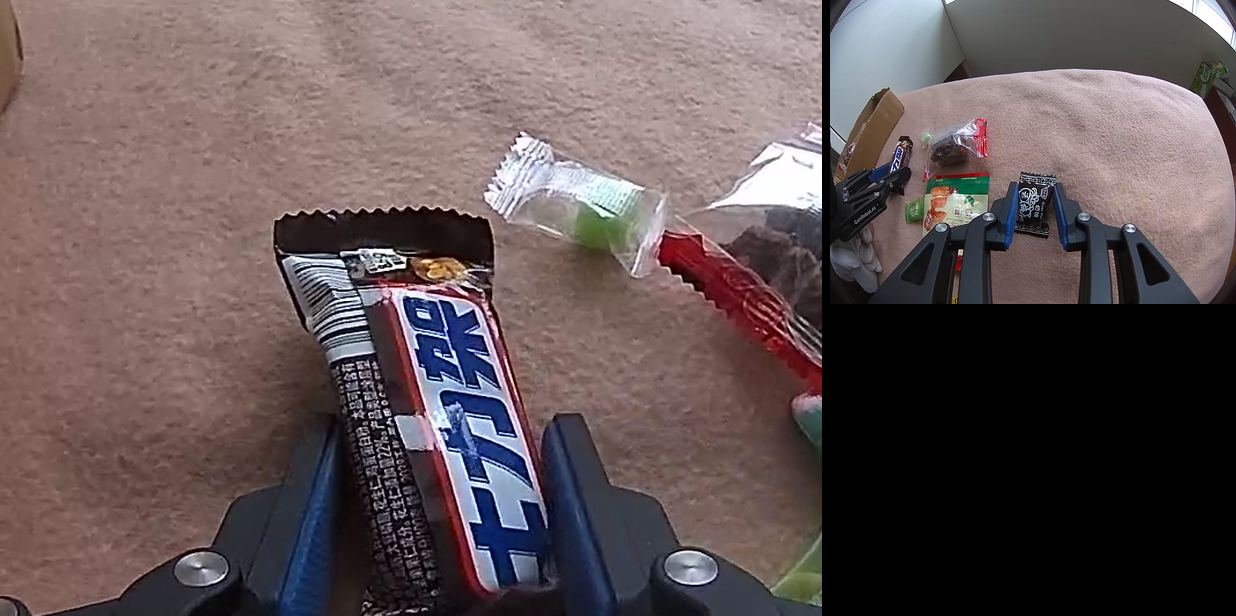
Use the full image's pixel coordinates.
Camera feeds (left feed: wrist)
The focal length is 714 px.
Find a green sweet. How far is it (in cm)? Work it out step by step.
Location: (590, 218)
Edge pixels: (497, 169), (661, 238)
Apparent size = sqrt((661 - 497)^2 + (238 - 169)^2) = 178 px
Physical size: about 3.9 cm
Depth = focal length * physical size / apparent size = 714 * 3.9 / 178 = 15.6 cm
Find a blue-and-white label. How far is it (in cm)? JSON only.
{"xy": [440, 416], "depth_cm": 10.8}
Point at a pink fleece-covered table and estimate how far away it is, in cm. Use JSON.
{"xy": [344, 82], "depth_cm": 17.8}
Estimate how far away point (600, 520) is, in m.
0.09
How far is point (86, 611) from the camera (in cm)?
7.2
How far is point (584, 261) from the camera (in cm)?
15.0
